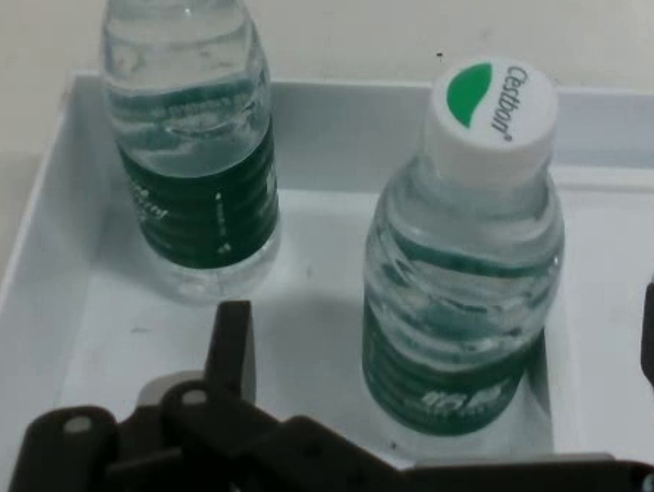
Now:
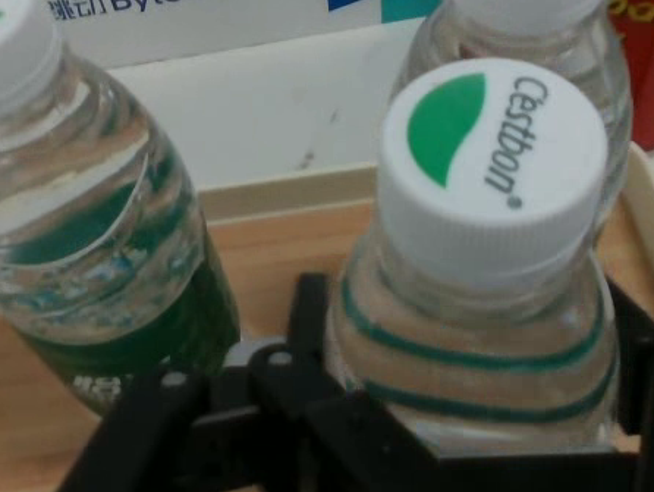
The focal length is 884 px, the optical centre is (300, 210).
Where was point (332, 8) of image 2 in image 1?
out of view
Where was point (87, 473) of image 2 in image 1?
on the gripper
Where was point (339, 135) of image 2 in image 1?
out of view
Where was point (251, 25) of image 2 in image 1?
out of view
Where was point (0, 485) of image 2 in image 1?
out of view
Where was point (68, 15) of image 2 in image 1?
out of view
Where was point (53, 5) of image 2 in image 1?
out of view
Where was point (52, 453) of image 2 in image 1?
out of view
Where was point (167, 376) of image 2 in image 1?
on the gripper
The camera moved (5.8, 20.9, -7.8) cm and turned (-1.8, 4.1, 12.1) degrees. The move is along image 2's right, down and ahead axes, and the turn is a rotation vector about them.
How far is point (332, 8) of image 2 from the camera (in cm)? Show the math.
Same point in image 1: out of view, so can't triangulate
Estimated depth ~ 39.4 cm
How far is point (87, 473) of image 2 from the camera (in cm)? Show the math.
Same point in image 1: it moves with the camera, so can't triangulate
Estimated depth ~ 11.6 cm
